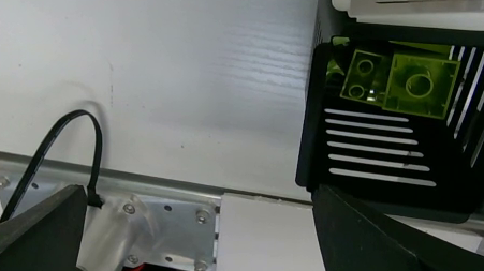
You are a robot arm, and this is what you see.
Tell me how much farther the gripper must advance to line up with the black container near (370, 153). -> 5.8cm
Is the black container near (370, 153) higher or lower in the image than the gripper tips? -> higher
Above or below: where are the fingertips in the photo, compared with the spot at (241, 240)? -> above
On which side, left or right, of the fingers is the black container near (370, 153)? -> right
